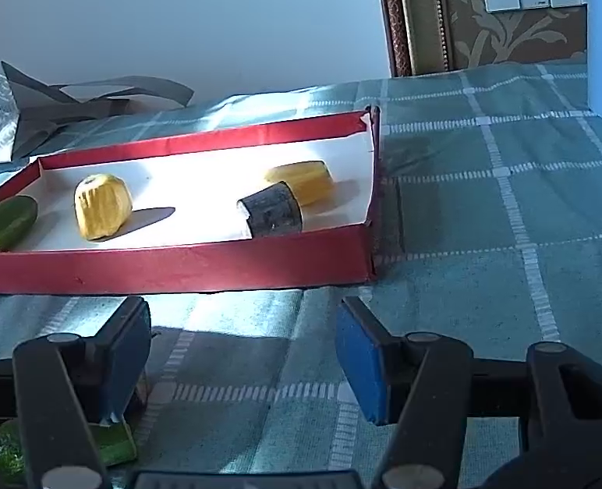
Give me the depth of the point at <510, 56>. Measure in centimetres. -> 69.3 centimetres
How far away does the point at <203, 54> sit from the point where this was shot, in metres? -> 0.822 metres
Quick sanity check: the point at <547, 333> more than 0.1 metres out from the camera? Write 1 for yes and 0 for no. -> 1
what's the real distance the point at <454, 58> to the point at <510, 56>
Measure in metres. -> 0.076 metres
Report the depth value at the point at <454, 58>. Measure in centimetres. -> 70.1 centimetres
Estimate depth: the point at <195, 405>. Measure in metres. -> 0.251 metres
